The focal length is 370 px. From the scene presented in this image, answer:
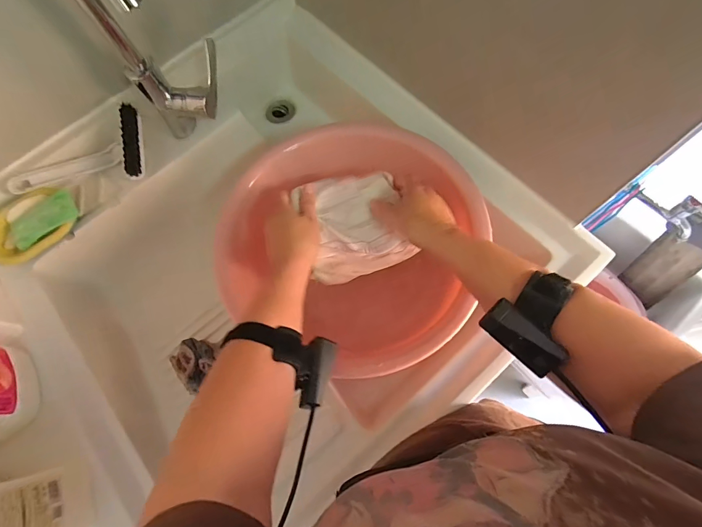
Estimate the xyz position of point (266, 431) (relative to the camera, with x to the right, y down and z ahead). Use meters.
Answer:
(-0.070, 0.140, 0.303)

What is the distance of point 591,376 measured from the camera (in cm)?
29.6

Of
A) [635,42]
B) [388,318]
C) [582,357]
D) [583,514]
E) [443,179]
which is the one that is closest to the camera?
[583,514]

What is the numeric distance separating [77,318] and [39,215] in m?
0.171

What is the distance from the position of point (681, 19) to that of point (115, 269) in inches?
31.29

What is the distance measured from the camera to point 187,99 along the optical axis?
1.778 feet

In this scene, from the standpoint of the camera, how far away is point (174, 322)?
2.314 ft

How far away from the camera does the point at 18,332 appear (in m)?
0.497

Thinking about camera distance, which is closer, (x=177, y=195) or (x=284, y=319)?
(x=284, y=319)

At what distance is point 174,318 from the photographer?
2.315 feet

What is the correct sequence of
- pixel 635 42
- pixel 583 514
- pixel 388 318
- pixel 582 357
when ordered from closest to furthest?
pixel 583 514 < pixel 582 357 < pixel 635 42 < pixel 388 318

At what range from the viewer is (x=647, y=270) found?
107.5 cm

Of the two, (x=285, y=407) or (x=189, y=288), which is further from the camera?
(x=189, y=288)

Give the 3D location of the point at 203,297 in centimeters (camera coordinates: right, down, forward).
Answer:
(-29.6, 6.9, 73.3)

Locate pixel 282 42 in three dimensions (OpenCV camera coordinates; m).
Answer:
(-0.132, -0.423, 0.702)

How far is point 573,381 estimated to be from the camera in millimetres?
306

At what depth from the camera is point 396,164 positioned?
0.569 meters

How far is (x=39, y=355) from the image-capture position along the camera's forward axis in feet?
1.663

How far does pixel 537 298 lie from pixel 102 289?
0.661 meters

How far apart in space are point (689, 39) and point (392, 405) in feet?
1.585

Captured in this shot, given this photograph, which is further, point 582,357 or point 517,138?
point 517,138

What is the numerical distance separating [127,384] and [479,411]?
1.647 feet

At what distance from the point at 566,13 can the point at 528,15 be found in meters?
0.056
